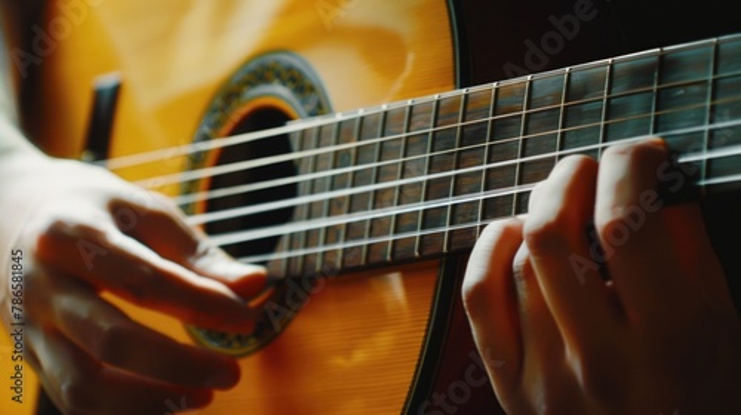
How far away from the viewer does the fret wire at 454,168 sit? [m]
It's roughly 0.512m from the lens.

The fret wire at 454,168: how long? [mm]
Probably 59mm.

